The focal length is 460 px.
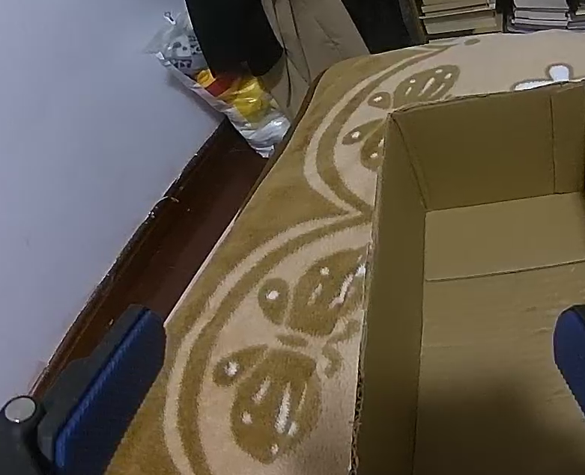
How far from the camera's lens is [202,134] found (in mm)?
1334

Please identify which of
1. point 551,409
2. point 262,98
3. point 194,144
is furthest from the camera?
point 194,144

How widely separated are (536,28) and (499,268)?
98.6 cm

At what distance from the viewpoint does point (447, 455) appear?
24.7 cm

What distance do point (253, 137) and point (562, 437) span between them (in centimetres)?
116.9

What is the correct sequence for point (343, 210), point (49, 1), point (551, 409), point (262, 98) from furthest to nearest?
1. point (262, 98)
2. point (49, 1)
3. point (343, 210)
4. point (551, 409)

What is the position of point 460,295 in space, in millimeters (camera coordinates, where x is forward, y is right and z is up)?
(313, 118, -43)

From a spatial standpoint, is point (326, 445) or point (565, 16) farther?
point (565, 16)

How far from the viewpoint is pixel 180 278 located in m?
1.181

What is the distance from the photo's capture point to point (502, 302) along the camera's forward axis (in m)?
0.294

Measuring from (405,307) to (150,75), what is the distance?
3.541 feet

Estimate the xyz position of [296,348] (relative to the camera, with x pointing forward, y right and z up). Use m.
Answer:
(0.359, 0.001, -0.088)

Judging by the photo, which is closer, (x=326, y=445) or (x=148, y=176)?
(x=326, y=445)

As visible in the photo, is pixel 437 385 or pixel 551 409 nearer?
pixel 551 409

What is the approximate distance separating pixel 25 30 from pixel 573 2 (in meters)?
1.343

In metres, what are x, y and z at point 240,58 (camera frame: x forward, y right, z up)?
(1.076, -0.137, 0.436)

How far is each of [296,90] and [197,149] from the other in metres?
0.349

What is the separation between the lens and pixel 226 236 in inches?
19.41

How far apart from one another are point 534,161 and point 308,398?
238mm

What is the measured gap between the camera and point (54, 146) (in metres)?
0.967

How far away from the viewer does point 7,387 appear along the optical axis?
0.909 m

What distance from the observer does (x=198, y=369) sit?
385mm

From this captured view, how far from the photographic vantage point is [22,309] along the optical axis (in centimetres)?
94.7
